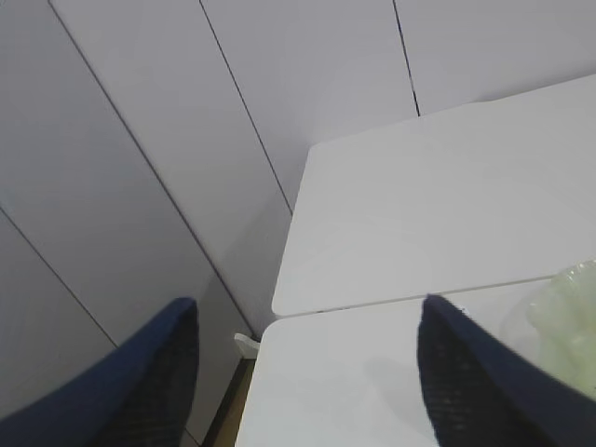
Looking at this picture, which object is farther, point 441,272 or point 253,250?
point 253,250

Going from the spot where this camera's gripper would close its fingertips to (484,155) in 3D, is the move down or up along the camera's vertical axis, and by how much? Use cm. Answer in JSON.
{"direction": "up", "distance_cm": 12.9}

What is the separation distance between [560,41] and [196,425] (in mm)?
1330

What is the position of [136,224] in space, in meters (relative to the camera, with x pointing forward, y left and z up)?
(1.200, 0.424, -0.044)

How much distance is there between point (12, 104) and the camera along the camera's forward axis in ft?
3.087

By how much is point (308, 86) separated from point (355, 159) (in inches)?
8.47

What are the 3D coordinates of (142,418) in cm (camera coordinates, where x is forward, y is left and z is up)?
(8.5, 2.9, -3.9)

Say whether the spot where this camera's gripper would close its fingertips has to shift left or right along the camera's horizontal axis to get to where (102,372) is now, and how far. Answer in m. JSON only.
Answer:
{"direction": "left", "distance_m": 0.038}

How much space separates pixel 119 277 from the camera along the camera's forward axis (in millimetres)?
1124

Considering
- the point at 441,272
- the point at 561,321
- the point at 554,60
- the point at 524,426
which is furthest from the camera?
the point at 554,60

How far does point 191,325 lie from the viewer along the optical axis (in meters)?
0.113

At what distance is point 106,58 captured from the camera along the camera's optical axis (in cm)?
110.7

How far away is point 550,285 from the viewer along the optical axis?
51.5 cm

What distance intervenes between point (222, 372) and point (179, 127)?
0.786 m

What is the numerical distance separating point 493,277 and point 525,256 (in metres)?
0.056

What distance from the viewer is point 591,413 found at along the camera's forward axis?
0.068 m

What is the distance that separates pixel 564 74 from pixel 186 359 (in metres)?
1.127

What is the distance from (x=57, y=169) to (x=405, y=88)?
31.55 inches

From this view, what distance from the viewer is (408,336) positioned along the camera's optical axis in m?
0.581

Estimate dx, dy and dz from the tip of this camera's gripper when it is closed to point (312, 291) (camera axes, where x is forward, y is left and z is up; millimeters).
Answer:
(595, -19, -98)

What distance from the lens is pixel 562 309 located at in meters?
0.501

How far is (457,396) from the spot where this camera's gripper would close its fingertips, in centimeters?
4.1

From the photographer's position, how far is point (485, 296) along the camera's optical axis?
0.593 metres

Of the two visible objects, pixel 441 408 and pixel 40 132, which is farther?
pixel 40 132

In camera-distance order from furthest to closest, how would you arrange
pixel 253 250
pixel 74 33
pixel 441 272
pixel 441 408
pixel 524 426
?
pixel 253 250 > pixel 74 33 > pixel 441 272 > pixel 441 408 > pixel 524 426

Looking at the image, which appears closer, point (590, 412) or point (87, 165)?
point (590, 412)

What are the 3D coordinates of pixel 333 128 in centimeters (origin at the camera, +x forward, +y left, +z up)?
(114.1, -8.8, 19.7)
